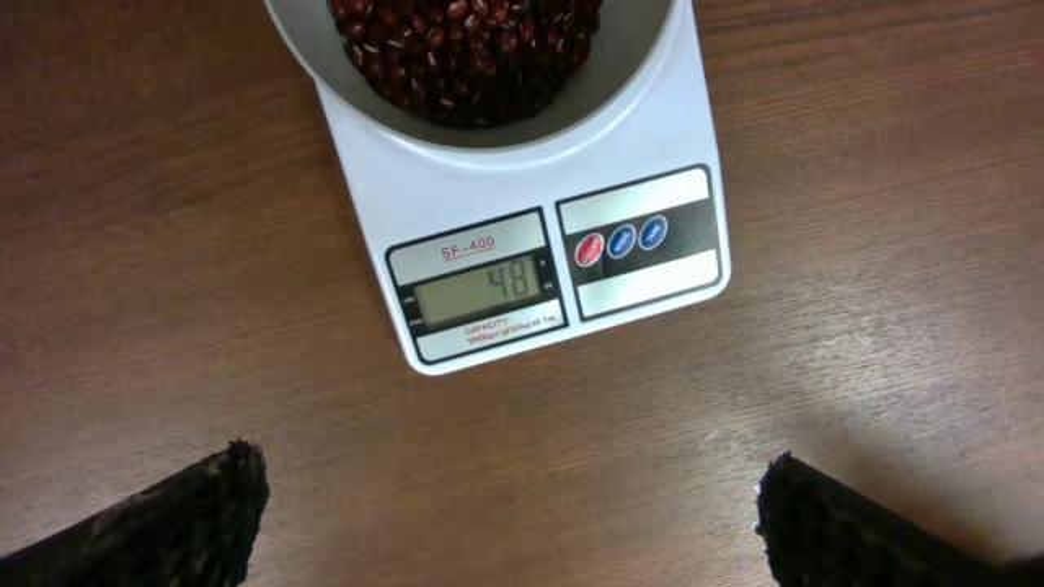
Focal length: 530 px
### the spot where the display at (501, 286) is: what camera-relative move (left/right, up/down, forward/back) gets the red button at (592, 245) there?
(A) 0.039 m to the left / 0.018 m down / 0.000 m back
(B) 0.039 m to the right / 0.018 m down / 0.000 m back
A

### For the display at (501, 286) to reach the location of the white scale at (557, 247), what distances along the camera's left/right, up/down and forward/back are needed?
(A) 0.024 m to the right / 0.017 m up / 0.002 m back
(B) 0.024 m to the left / 0.017 m up / 0.002 m back
A

### Is the width of the display at (501, 286) greater than 0.03 m?
(A) Yes
(B) No
B

